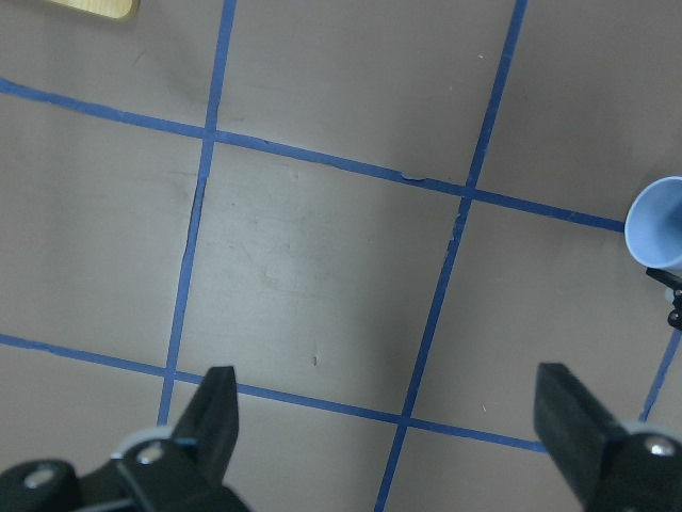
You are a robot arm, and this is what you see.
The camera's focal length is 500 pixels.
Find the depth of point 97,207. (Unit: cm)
Around 45.7cm.
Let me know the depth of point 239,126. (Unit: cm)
I'd say 44.3cm.
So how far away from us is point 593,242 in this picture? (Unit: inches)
Depth: 18.5in.
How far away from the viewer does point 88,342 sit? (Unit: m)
I'd say 0.486m.
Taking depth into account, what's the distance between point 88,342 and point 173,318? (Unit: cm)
Around 8.8cm.
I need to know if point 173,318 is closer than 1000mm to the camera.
yes
